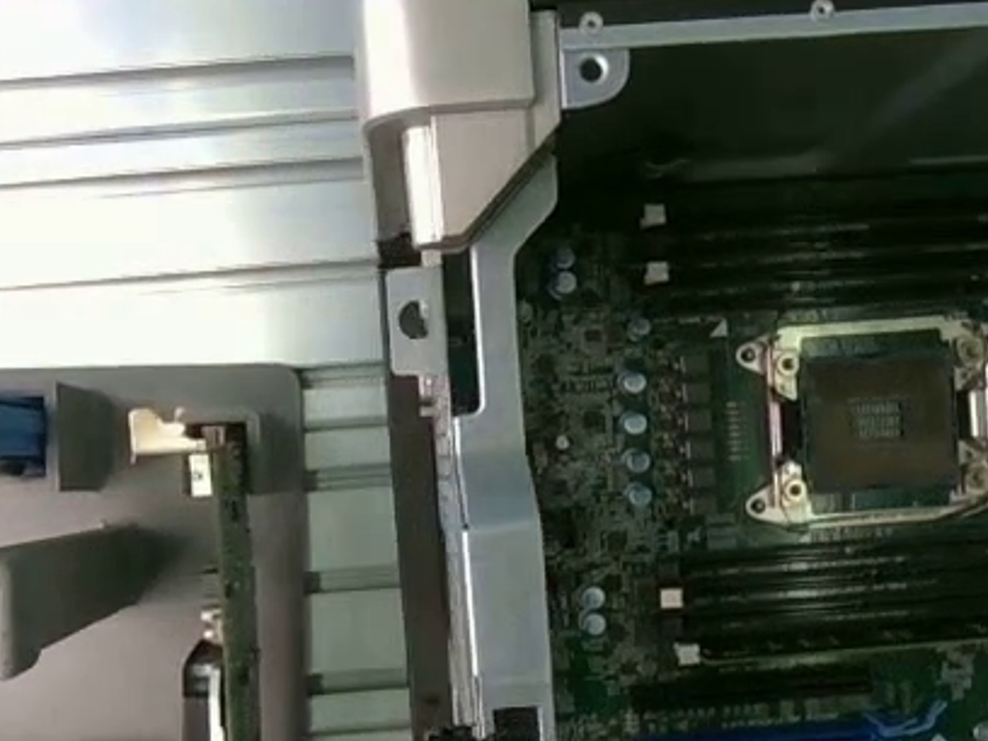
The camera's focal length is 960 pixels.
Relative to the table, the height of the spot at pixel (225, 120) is 0.0 cm.
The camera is 36.9 cm above the table.
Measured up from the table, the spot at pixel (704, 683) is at 1.8 cm.
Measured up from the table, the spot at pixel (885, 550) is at 1.5 cm.
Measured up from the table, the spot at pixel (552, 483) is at 1.6 cm.
